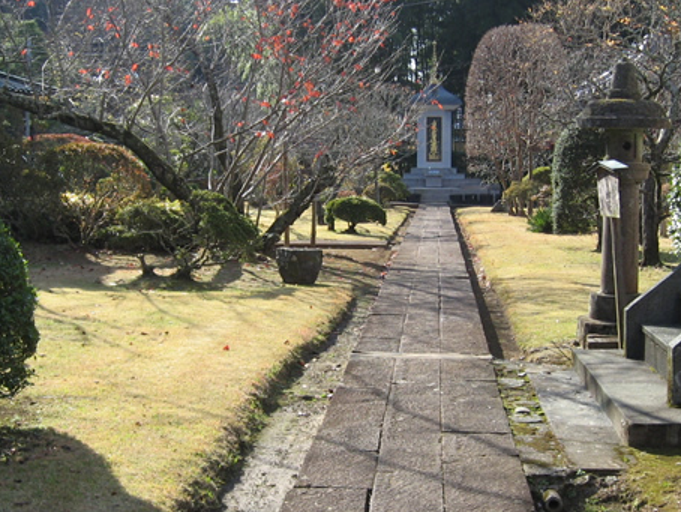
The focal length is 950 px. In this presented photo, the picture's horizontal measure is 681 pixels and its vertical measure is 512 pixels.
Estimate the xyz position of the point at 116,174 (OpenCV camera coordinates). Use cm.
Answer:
(-378, -136, 1620)

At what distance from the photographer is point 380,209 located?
2202 centimetres

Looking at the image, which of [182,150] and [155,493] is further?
[182,150]

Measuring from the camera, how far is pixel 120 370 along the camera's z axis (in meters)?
7.43

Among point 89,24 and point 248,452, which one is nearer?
point 248,452

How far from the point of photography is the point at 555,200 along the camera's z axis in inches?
825

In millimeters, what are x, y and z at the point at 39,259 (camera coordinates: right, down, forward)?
(-4666, 51, 14917)

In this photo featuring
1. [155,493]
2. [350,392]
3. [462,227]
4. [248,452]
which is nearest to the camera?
[155,493]

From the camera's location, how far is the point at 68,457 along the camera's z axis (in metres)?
5.14

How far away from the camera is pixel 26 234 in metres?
15.8

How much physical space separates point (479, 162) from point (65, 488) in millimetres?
34163

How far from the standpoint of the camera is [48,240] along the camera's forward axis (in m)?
15.9

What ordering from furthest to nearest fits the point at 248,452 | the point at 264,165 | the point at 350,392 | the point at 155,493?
the point at 264,165 > the point at 350,392 > the point at 248,452 > the point at 155,493

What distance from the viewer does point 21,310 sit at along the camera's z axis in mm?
5196

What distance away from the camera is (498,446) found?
538 centimetres

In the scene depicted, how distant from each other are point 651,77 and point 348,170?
606 centimetres

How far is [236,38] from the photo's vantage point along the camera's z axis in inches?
604

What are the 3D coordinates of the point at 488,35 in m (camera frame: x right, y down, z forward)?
(4.97, -7.41, 32.02)

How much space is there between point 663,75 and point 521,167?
1600cm

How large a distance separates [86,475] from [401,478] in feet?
5.27

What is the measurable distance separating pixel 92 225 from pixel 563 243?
928 cm

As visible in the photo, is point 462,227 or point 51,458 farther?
point 462,227

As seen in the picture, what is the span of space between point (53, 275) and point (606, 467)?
1007 cm
